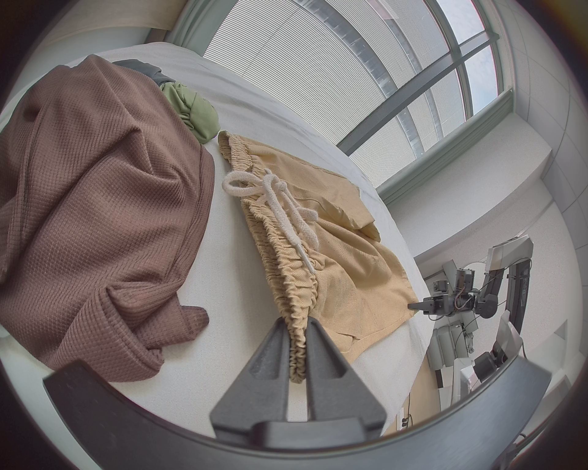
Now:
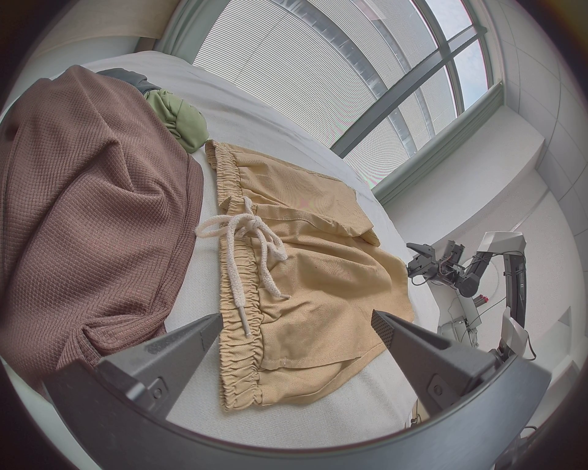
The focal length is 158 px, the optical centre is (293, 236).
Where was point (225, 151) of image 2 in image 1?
[237, 141]
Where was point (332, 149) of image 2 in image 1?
[338, 146]
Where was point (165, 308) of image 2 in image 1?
[180, 279]
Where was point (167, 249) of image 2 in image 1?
[182, 229]
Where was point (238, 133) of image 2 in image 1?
[248, 127]
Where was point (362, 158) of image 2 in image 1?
[368, 156]
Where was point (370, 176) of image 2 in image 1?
[375, 175]
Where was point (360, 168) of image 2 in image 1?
[365, 166]
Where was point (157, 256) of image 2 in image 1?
[172, 234]
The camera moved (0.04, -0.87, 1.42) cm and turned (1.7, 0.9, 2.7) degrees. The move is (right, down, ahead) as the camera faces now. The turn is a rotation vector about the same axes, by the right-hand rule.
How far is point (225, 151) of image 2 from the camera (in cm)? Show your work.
Same point in image 1: (237, 141)
Lens distortion: too large to triangulate
Depth by eye ~ 19.5 cm
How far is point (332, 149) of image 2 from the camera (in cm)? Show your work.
Same point in image 1: (338, 146)
Lens distortion: too large to triangulate
Depth by eye ~ 136.2 cm
